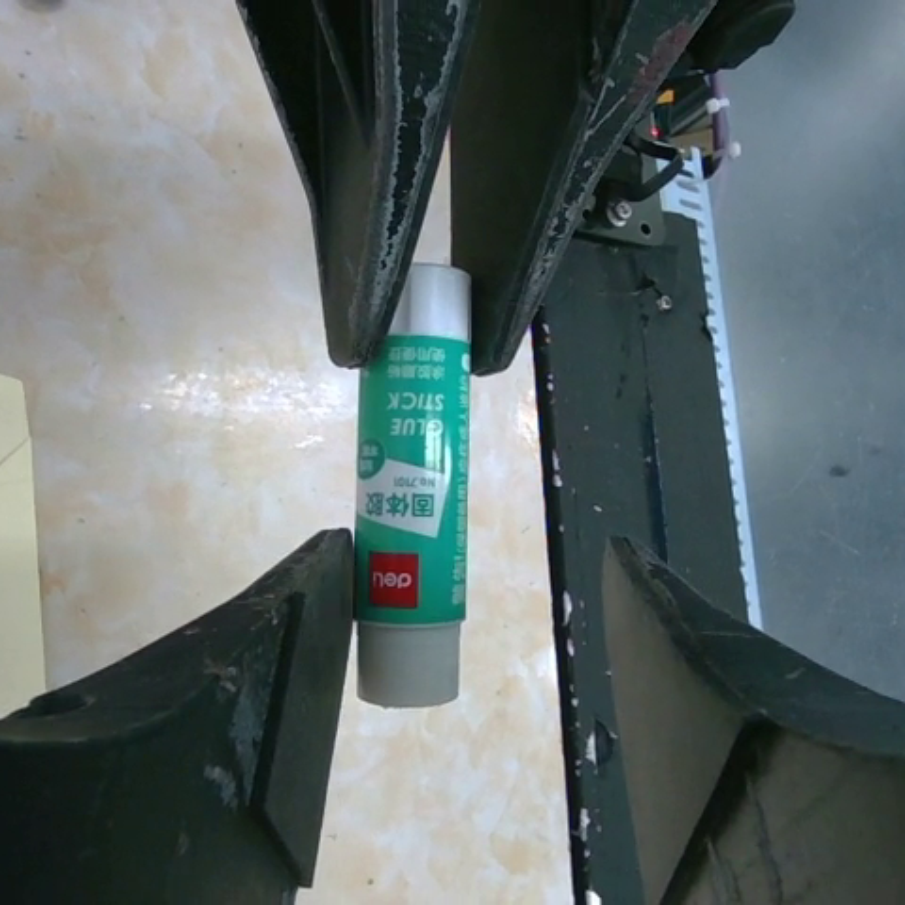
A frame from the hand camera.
[request] open gripper how much for the green glue stick near (417, 376)? (in cm) No need to be exact.
[reply] 2 cm.
[request] I'm curious how long the green glue stick near (417, 376) is. (in cm) No need to be exact.
[reply] 7 cm.
[request] Estimate depth: the small white cylindrical cap near (408, 658). (in cm) No need to be exact.
[reply] 13 cm.
[request] Please give distance of the green glue stick near (417, 376) from the small white cylindrical cap near (408, 658). (in cm) No need to be exact.
[reply] 5 cm.
[request] would the small white cylindrical cap near (408, 658) be more than 3 cm across
[reply] No.
